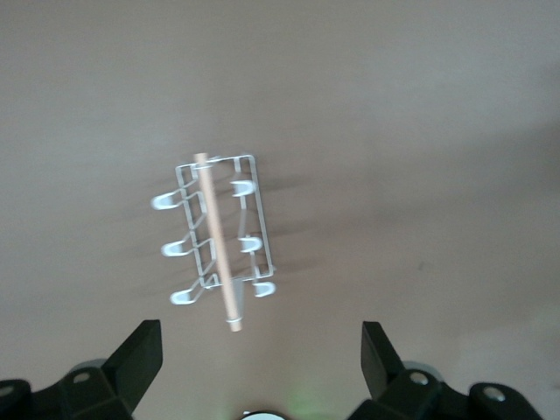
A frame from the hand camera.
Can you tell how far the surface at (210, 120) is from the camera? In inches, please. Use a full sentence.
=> The surface at (210, 120) is at a depth of 23.3 inches.
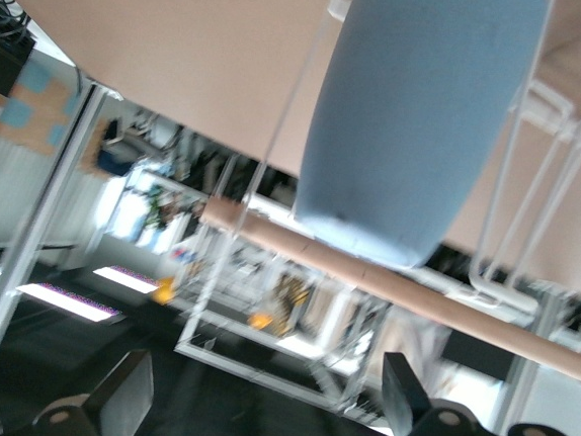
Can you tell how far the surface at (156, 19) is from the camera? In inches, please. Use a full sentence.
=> The surface at (156, 19) is at a depth of 16.8 inches.
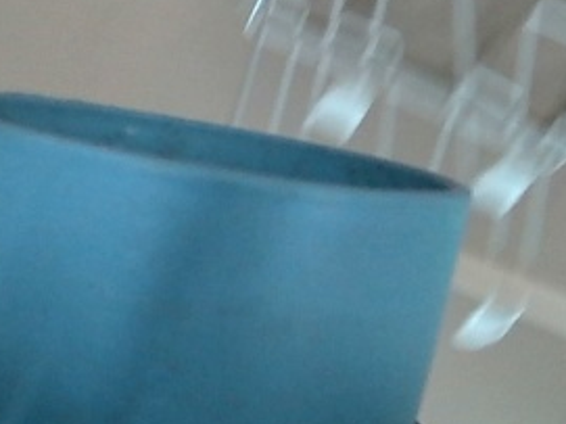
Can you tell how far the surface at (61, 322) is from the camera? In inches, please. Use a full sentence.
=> The surface at (61, 322) is at a depth of 3.2 inches.
